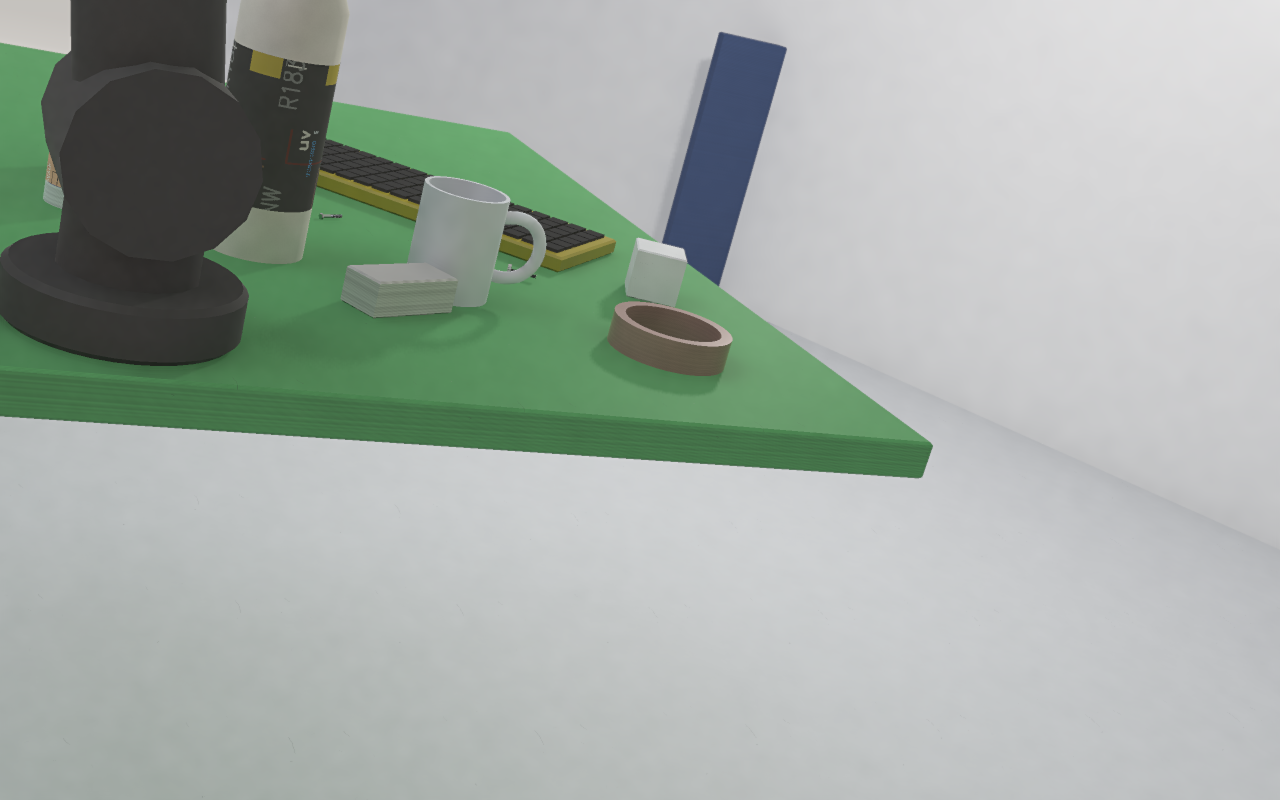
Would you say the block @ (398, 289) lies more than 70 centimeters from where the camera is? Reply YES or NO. YES
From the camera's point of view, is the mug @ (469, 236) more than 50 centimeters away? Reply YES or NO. YES
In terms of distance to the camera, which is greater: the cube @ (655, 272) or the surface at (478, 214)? The cube @ (655, 272) is further away.
